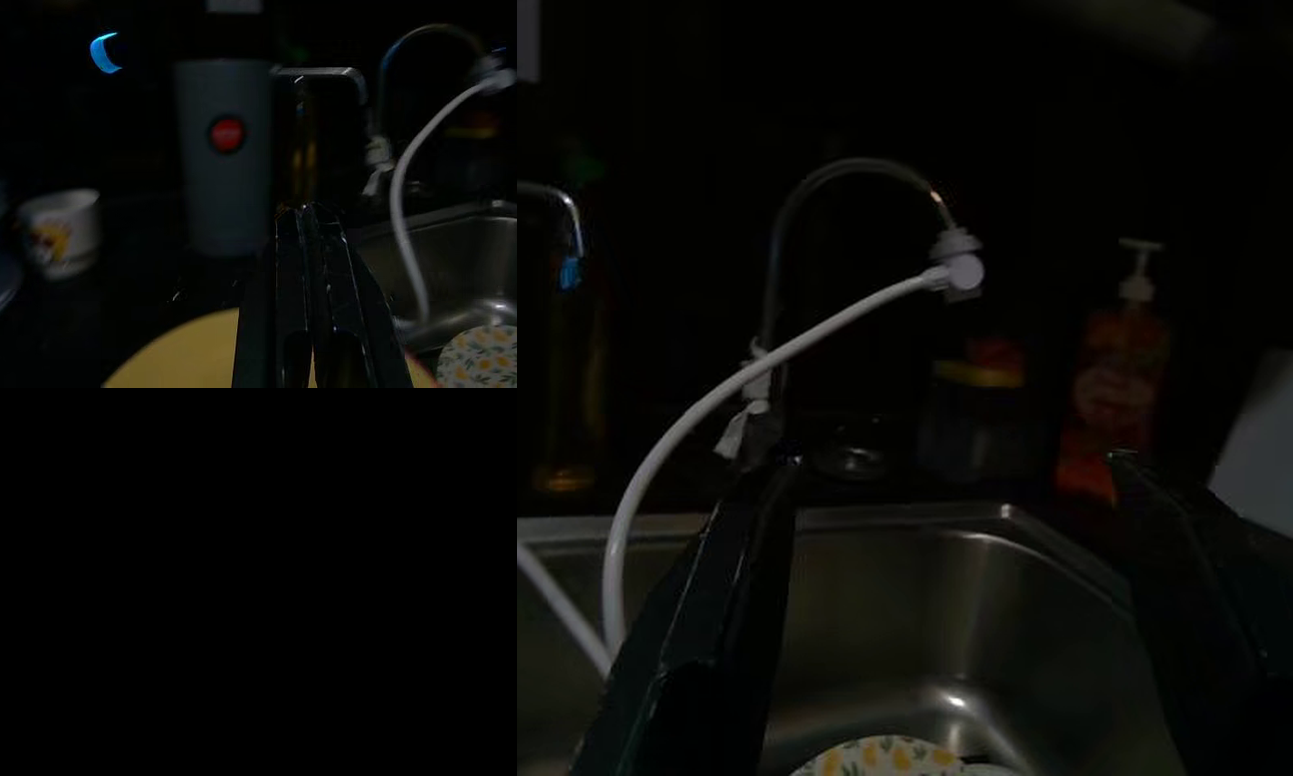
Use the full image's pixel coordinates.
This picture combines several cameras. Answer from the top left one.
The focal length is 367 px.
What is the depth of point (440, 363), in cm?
55.8
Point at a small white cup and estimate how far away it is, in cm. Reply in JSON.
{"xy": [57, 230], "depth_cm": 39.8}
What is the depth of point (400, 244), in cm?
42.5
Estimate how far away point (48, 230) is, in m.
0.394
